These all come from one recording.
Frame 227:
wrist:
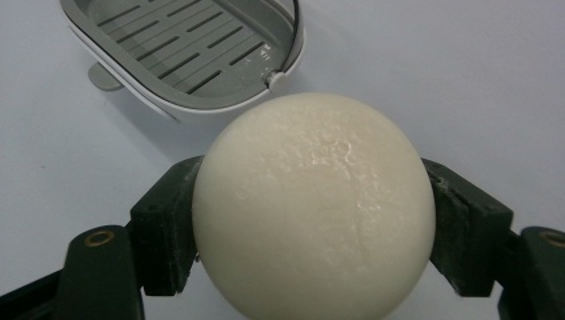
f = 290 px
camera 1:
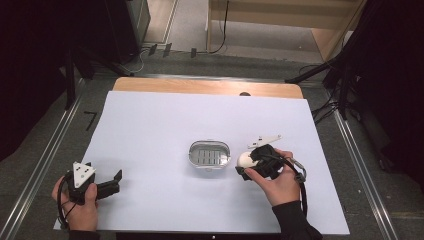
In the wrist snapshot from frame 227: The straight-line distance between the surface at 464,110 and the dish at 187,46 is 16.0 cm.
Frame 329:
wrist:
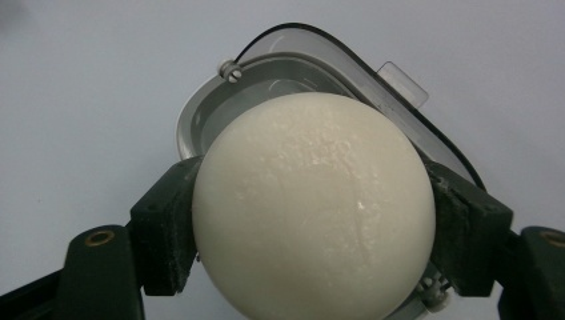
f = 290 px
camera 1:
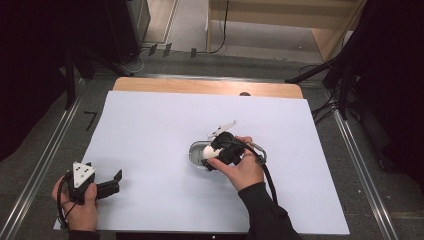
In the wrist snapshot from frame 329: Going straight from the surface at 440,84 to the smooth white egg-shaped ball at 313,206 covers 14.7 cm.
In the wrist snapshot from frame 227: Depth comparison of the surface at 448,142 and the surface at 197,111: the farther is the surface at 448,142.
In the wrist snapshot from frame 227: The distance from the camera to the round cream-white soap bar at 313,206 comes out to 6.9 cm.
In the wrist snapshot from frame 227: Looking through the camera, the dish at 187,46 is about 15.1 cm away.
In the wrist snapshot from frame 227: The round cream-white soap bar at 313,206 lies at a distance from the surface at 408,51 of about 15.5 cm.
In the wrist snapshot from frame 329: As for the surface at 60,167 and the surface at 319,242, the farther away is the surface at 60,167.
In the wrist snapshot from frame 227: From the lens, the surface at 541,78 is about 17.0 cm away.
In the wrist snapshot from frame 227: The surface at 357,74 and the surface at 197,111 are 10.6 cm apart.
